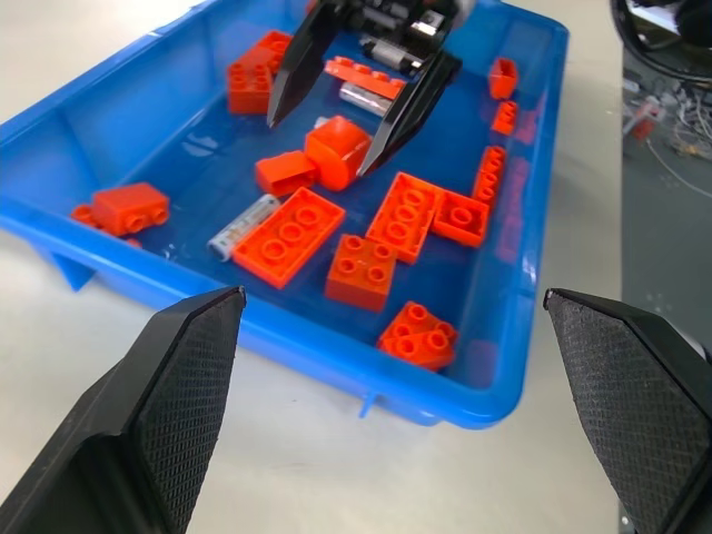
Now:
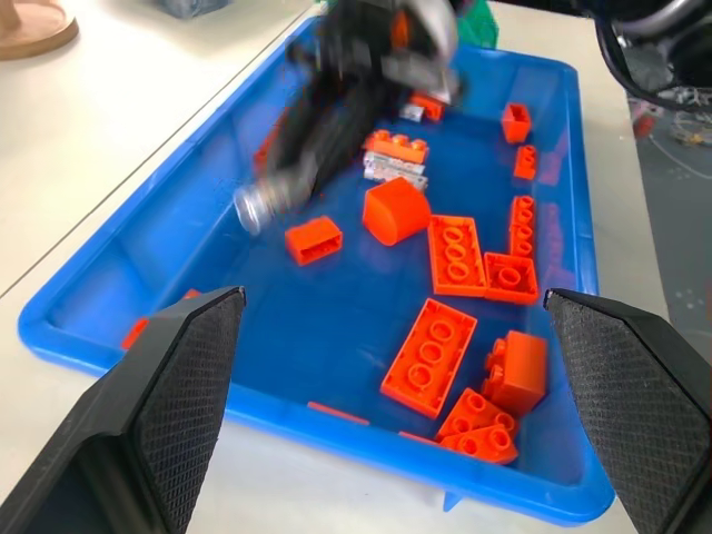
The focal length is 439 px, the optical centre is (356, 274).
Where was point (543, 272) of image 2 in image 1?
[500, 219]
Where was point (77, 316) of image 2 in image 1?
[9, 180]
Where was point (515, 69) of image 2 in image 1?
[509, 23]
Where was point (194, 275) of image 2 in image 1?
[149, 173]
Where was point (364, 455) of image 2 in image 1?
[278, 338]
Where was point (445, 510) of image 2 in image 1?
[361, 416]
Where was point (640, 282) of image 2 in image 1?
[596, 243]
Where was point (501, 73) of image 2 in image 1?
[494, 25]
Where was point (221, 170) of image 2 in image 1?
[190, 73]
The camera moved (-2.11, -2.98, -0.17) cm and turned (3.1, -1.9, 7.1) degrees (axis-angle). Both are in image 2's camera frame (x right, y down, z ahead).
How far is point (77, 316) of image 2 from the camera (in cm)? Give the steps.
In image 1: (9, 180)
Lens distortion: too large to triangulate
Depth ≈ 18.5 cm
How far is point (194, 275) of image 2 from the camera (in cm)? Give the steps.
In image 1: (149, 173)
Lens distortion: small
Without the rotation = (149, 173) rotated by (-3.1, 1.9, -7.1) degrees = (159, 224)
Disparity in y = 224 - 275 = -51 px
Pixels from centre = 224 - 274 = -50 px
Depth = (focal length * move down - pixels from centre * move ahead) / disparity = (439 * (-2.98) - (-50) * (-0.17)) / (-51) = (-1308.22 - 8.5) / (-51) = -1316.72 / (-51) = 25.8 cm
